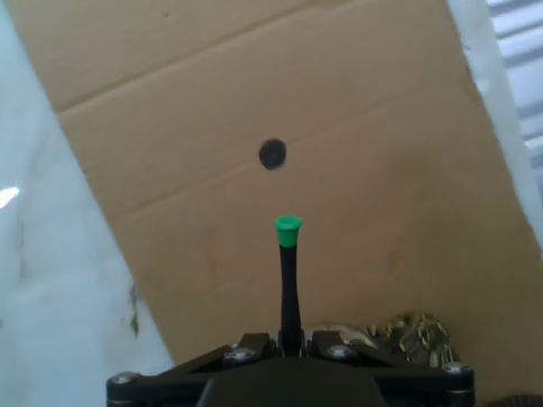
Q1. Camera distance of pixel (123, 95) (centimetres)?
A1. Roughly 37.6 centimetres.

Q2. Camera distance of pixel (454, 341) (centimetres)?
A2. Roughly 39.0 centimetres.

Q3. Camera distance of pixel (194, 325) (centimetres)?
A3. Roughly 39.7 centimetres.

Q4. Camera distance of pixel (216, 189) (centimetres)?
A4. Roughly 38.2 centimetres.

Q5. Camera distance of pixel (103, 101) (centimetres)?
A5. Roughly 37.8 centimetres.

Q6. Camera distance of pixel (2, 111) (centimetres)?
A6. Roughly 38.6 centimetres.

